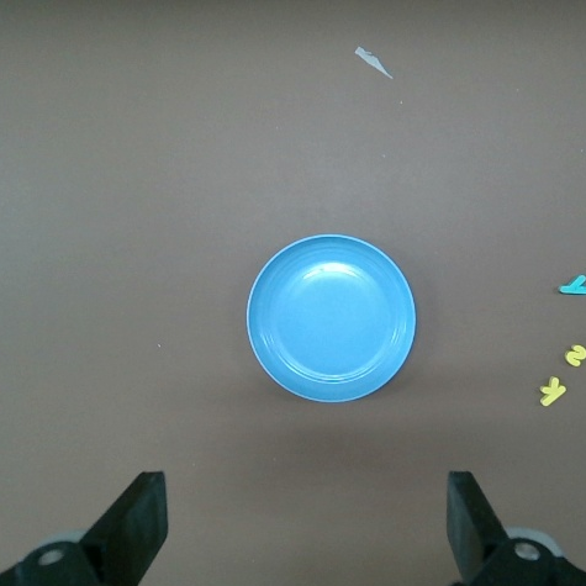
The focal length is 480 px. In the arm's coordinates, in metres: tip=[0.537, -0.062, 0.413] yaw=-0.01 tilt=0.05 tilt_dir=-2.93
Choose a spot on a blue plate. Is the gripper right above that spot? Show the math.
Blue plate: at (330, 309)
Going straight down, the gripper lands at: (348, 318)
Offset right in the picture ≈ -0.022 m
Offset up in the picture ≈ 0.012 m
Picture right, in the arm's axes = (cos(yaw), sin(yaw)) = (cos(-0.01), sin(-0.01)) = (1.000, -0.010)
Picture up, in the arm's axes = (-sin(yaw), cos(yaw)) = (0.010, 1.000)
Move = offset right · picture right + offset up · picture up = -0.022 · (1.000, -0.010) + 0.012 · (0.010, 1.000) = (-0.022, 0.012) m
New position = tip + move = (0.537, -0.062) + (-0.022, 0.012) = (0.515, -0.050) m
Distance to move = √((-0.022)² + 0.012²) = 0.025 m
Lined up (within 0.02 m)? 0.025 ≥ 0.02, so no
